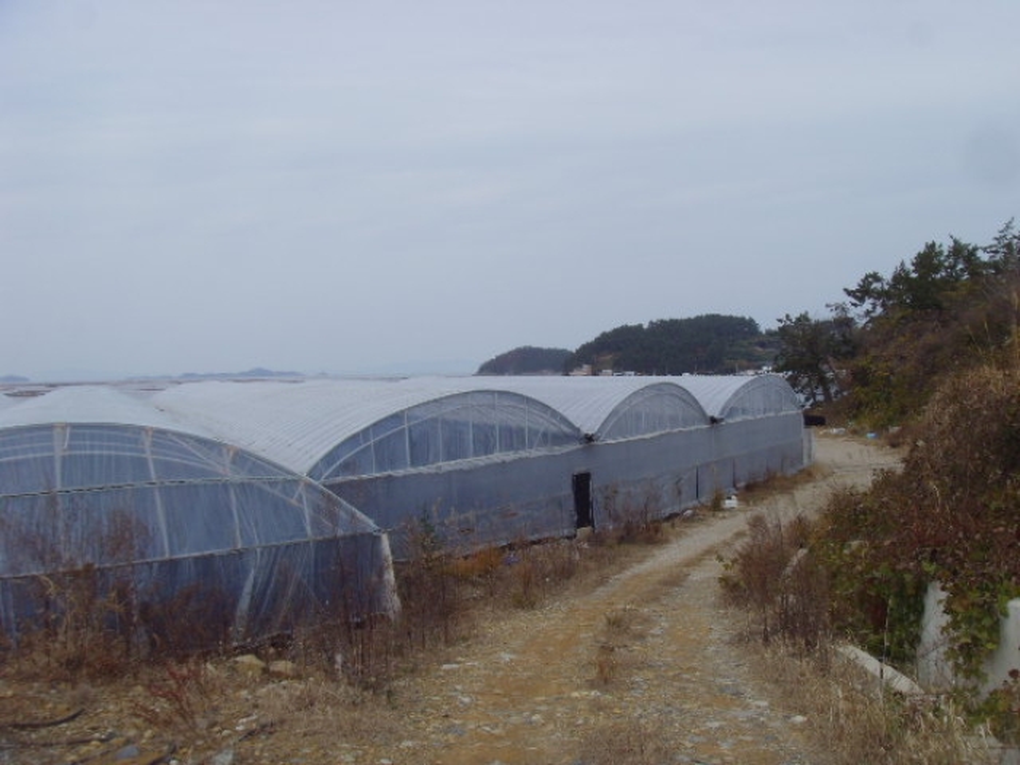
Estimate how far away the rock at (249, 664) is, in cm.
730.9
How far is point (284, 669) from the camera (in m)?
7.15
